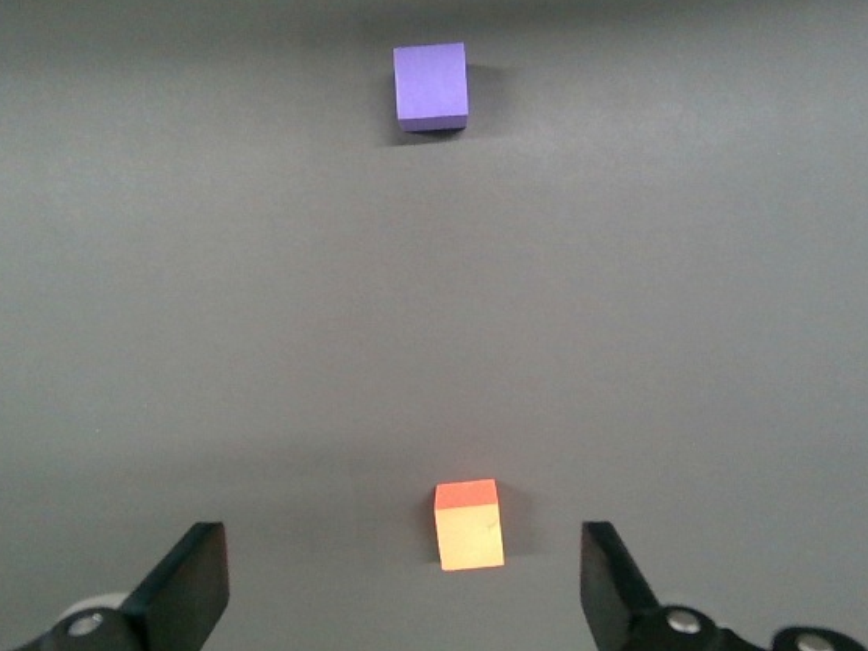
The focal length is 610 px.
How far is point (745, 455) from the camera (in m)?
0.610
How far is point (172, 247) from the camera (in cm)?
60.3
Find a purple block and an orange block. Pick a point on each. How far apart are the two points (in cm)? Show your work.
Purple block: at (431, 85), depth ≈ 52.2 cm
Orange block: at (469, 525), depth ≈ 57.1 cm
Difference in the image plane ≈ 39.8 cm
Depth difference = 57.1 - 52.2 = 4.9 cm
Distance = √(difference in the image plane² + depth difference²) = √(39.8² + 4.9²) = 40.1 cm
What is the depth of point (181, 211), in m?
0.597
